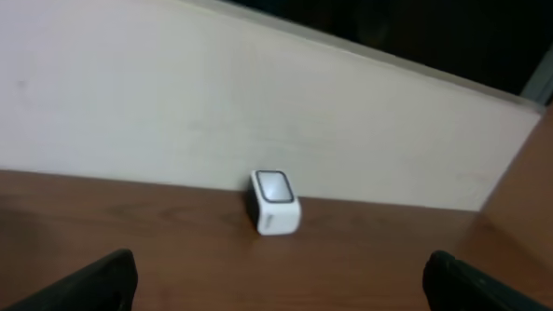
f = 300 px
(1) Please tell me the depth of the spot at pixel (192, 170) as seen from the camera. Measure in inches. Reply in plain English.
Solution: Maybe 25.3 in.
(2) Please tell me the depth of the spot at pixel (423, 88) as seen from the camera. Measure in inches. Reply in plain English.
Solution: Maybe 27.6 in.
(3) Please tell me the depth of the spot at pixel (90, 115) as seen from the camera. Measure in inches. Reply in plain English.
Solution: Maybe 21.1 in.
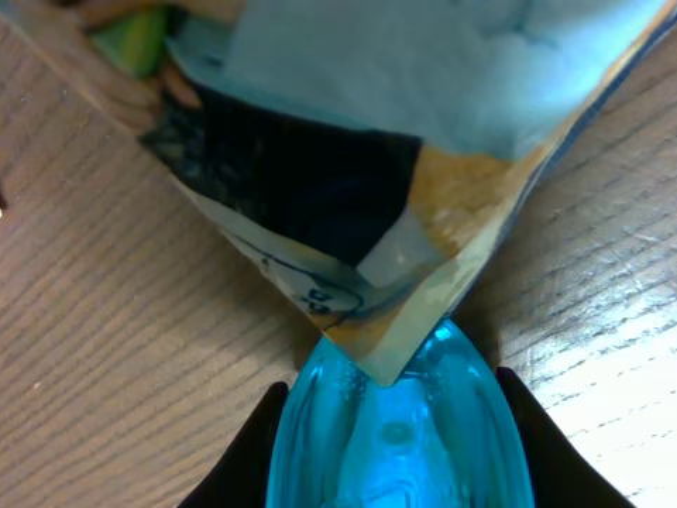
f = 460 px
(4) Please tell me the depth of the spot at pixel (622, 309) as seen from the camera. Measure in inches. Reply in plain English.
Solution: Maybe 3.4 in.
(5) Please tell me the depth of the spot at pixel (532, 201) as seen from the camera. Measure in inches. Reply in plain English.
Solution: Maybe 3.3 in.
(6) Please tell me the depth of the spot at pixel (174, 446) as seen from the camera. Measure in inches. Reply in plain English.
Solution: Maybe 5.1 in.
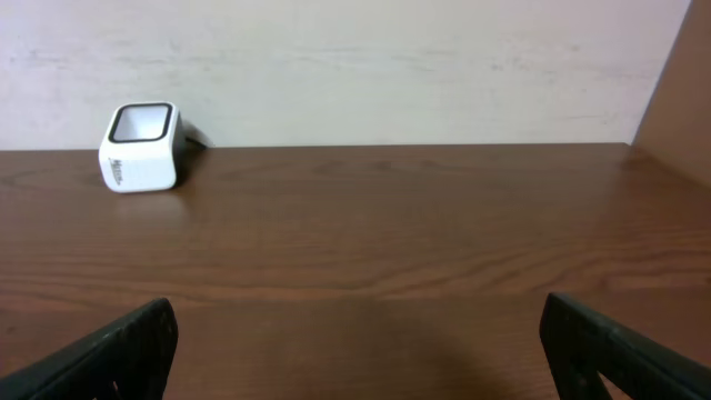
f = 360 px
(7) Please tell me the depth of the spot at pixel (238, 66) as seen from the camera. Measure in inches. Reply in plain English.
Solution: Maybe 20.6 in.
(8) Please tell me the depth of the spot at pixel (556, 149) as seen from the camera. Measure in inches. Reply in plain English.
Solution: Maybe 23.5 in.
(9) Please tell me the depth of the spot at pixel (666, 340) as seen from the camera. Measure in inches. Reply in plain English.
Solution: Maybe 10.9 in.
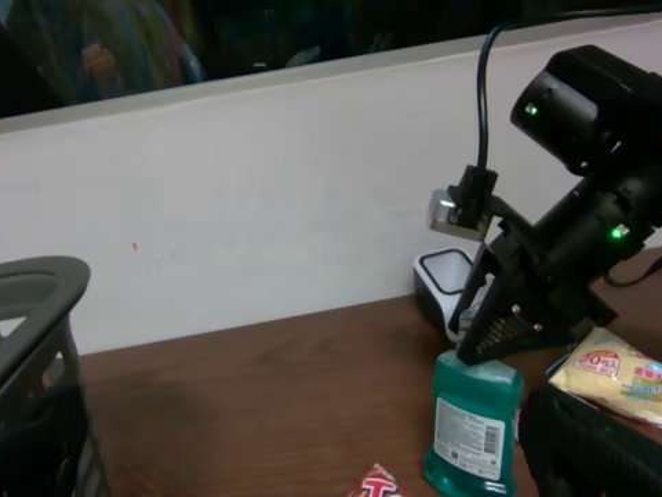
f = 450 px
(10) Please tell me the depth of the spot at pixel (112, 64) as seen from the camera. Measure in inches. Reply in plain English.
Solution: Maybe 24.8 in.
(11) Please tell me the depth of the spot at pixel (246, 378) as seen from the camera. Measure in inches. Reply in plain English.
Solution: Maybe 23.4 in.
(12) Please tell me the depth of the spot at pixel (520, 51) as seen from the camera. Measure in inches. Reply in plain English.
Solution: Maybe 24.8 in.
